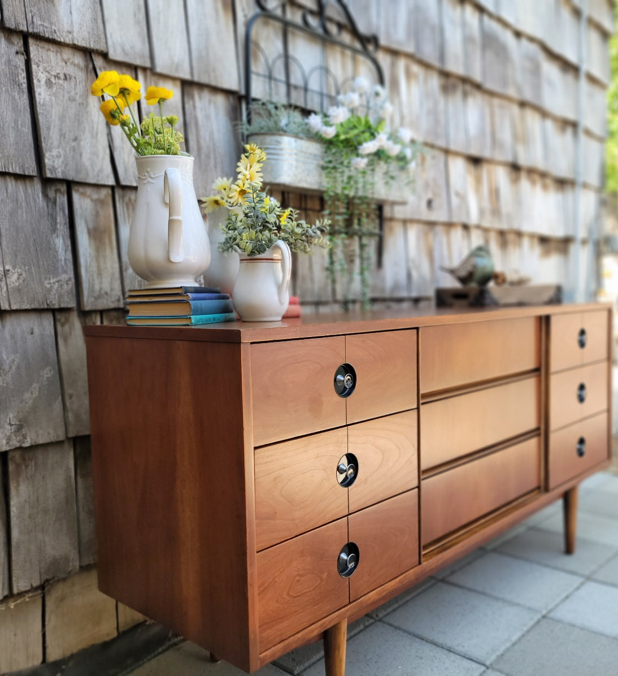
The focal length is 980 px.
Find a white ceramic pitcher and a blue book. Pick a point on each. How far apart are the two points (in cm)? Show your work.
White ceramic pitcher: at (168, 224), depth ≈ 191.6 cm
Blue book: at (180, 320), depth ≈ 183.2 cm
Difference across the image ≈ 19.4 cm
Depth difference = 191.6 − 183.2 = 8.4 cm
Distance = √(difference across the image² + depth difference²) = √(19.4² + 8.4²) = 21.1 cm
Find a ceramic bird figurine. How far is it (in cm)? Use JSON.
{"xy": [474, 268], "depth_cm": 280.4}
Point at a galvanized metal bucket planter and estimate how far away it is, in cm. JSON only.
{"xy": [308, 168], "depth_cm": 240.8}
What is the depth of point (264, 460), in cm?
170.6
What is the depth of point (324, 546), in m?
1.825
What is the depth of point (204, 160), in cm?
230.9
